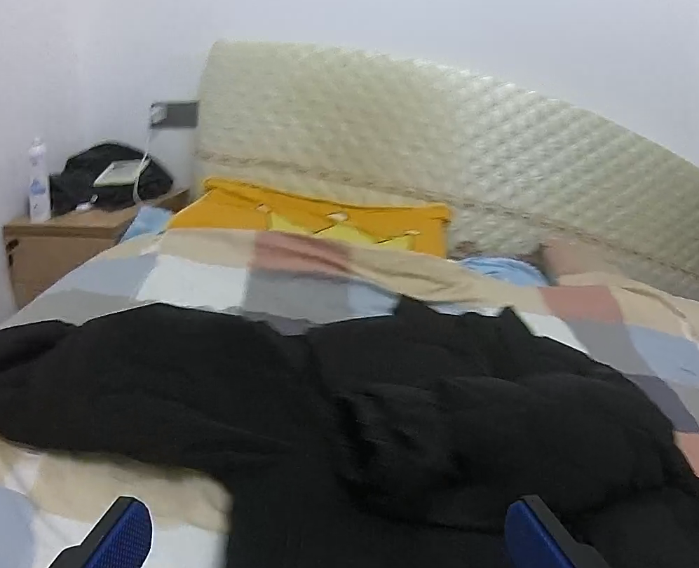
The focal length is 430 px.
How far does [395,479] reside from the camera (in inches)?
11.31

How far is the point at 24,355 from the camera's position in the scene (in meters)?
0.379

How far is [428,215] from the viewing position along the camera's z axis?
3.397 ft

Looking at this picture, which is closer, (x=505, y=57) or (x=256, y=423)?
(x=256, y=423)

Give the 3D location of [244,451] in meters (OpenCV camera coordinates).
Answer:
(-0.090, 0.140, 0.339)

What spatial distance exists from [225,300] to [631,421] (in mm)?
581

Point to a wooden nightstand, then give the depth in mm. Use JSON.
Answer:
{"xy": [62, 242], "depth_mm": 905}

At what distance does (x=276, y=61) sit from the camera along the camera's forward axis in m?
1.037

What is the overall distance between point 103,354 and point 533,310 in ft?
2.541

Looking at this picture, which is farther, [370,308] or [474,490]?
[370,308]

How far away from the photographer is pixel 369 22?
104.5 centimetres

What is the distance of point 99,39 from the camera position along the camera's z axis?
1083mm

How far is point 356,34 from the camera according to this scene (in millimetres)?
1061

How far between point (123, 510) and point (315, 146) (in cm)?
109.4

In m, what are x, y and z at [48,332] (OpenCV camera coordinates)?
(-0.347, 0.040, 0.410)

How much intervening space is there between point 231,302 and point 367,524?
0.451 meters

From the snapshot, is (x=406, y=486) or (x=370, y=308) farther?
(x=370, y=308)

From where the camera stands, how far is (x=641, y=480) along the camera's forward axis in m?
0.318

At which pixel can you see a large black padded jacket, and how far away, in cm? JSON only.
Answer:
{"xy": [371, 416], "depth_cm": 32.8}
